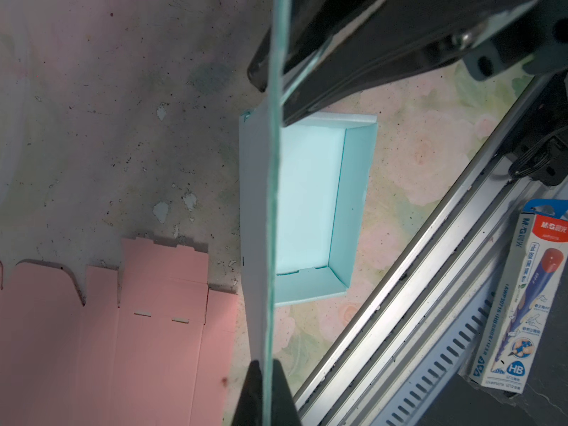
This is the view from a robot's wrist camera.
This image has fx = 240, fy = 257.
(1) Find the distance between the surface at (x=468, y=342) and the camera. In m, please.
Solution: 0.292
(2) Give the depth of the surface at (x=464, y=161) relative to the camera. In m, please.
Solution: 0.287
(3) What's the z-distance of the surface at (x=236, y=354) from the camera? In m, please.
Solution: 0.271
